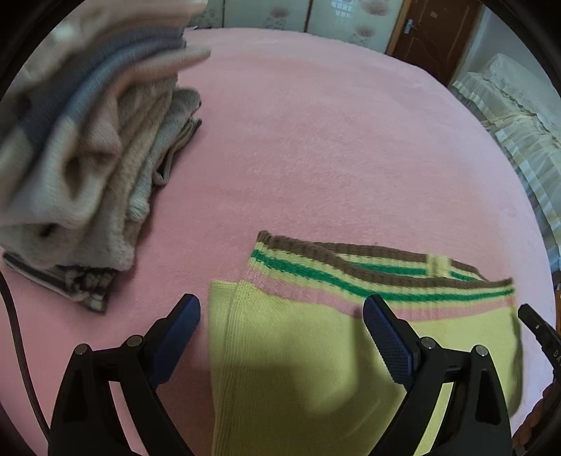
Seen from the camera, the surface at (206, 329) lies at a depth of 4.5 in.
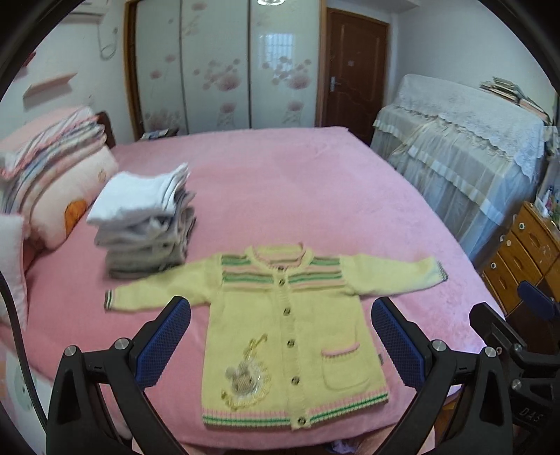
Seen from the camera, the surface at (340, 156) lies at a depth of 41.4 in.
